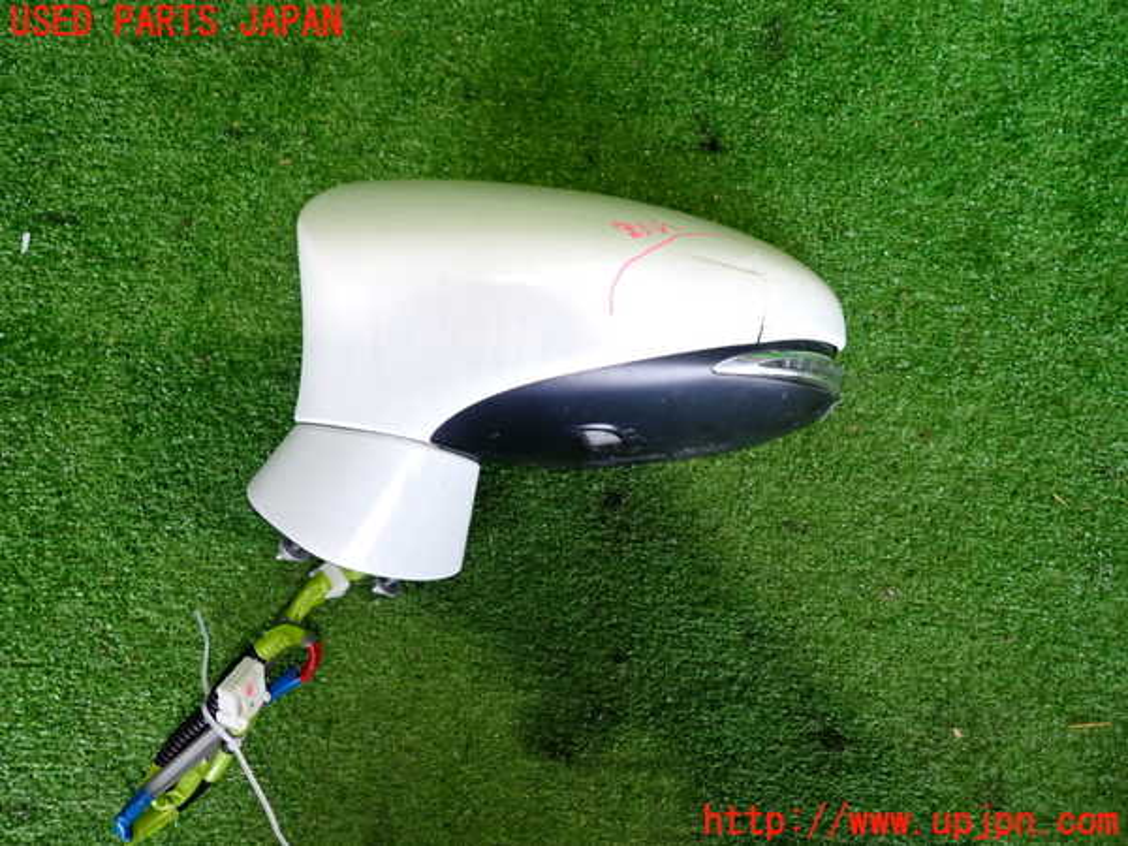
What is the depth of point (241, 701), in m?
0.43
